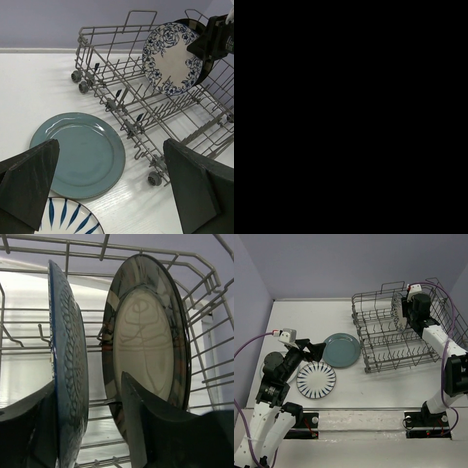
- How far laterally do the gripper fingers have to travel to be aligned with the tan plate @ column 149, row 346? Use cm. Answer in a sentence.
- The TCP must translate sideways to align with the tan plate @ column 149, row 346, by 5.7 cm to the right.
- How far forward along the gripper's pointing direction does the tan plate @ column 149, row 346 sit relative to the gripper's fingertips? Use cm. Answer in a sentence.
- To be level with the tan plate @ column 149, row 346, the gripper must still advance 5.6 cm.
